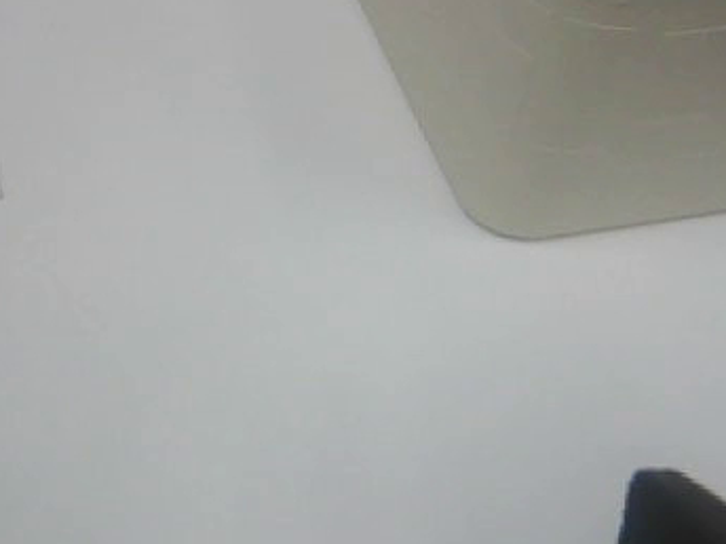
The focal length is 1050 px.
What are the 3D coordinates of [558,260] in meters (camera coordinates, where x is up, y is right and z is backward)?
(0.005, 0.084, -0.465)

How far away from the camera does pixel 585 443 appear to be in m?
0.410

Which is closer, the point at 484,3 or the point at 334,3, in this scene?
the point at 484,3

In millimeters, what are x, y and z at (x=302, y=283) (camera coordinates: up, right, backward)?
(-5, -26, -446)

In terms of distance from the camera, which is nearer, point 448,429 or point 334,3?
point 448,429

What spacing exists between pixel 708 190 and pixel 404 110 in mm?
144

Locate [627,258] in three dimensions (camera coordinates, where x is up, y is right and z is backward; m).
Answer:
(0.006, 0.115, -0.469)

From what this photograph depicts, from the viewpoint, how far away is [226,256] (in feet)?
1.484

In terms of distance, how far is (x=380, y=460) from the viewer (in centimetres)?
39.8

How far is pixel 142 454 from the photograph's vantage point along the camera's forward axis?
1.283ft

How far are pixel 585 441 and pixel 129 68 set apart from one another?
0.283m

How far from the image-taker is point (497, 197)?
451 millimetres

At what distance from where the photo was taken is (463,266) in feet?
1.505

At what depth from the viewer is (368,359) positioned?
42.5cm

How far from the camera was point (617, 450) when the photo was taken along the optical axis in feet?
1.345

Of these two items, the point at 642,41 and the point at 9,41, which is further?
the point at 9,41

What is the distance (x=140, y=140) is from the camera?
491 millimetres

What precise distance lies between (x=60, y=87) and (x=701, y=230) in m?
0.307

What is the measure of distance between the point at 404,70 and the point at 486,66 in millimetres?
101

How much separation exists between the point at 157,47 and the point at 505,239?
0.203 meters

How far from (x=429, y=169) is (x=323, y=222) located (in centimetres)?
6.0
